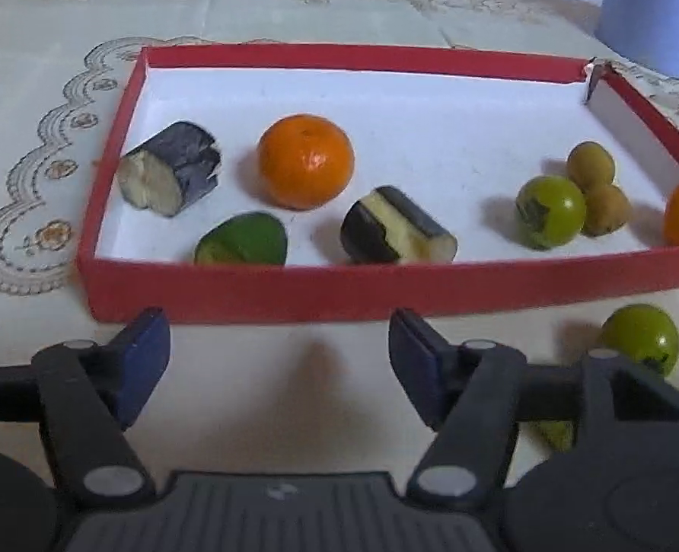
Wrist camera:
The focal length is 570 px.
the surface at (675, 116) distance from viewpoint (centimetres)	40.1
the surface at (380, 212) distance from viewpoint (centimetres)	20.9
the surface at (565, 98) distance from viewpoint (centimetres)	36.5
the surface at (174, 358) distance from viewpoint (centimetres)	19.0
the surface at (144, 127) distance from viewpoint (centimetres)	29.1
